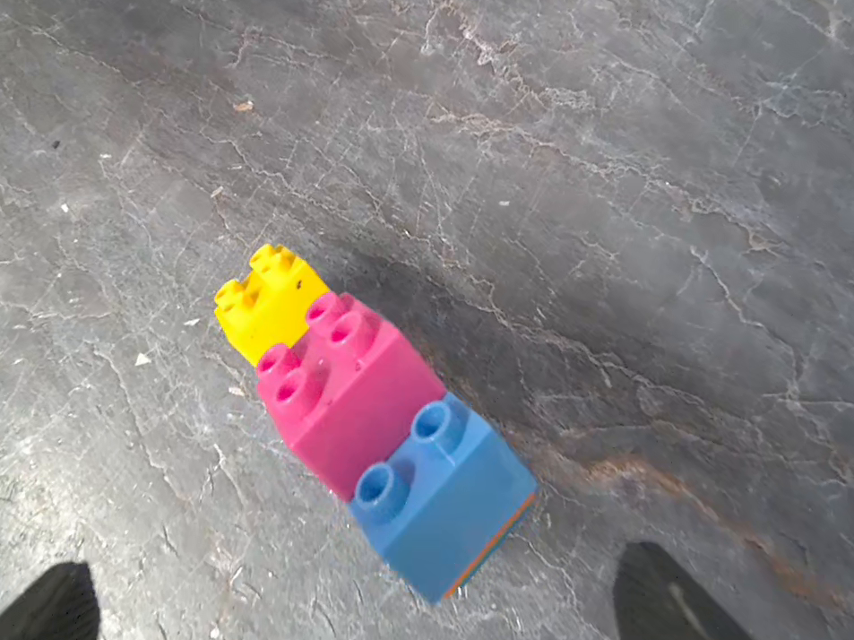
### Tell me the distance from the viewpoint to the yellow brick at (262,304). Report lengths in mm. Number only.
180

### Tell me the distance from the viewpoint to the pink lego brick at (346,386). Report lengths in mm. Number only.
120

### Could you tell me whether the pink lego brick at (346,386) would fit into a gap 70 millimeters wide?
Yes.

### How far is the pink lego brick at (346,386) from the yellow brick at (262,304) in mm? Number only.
65

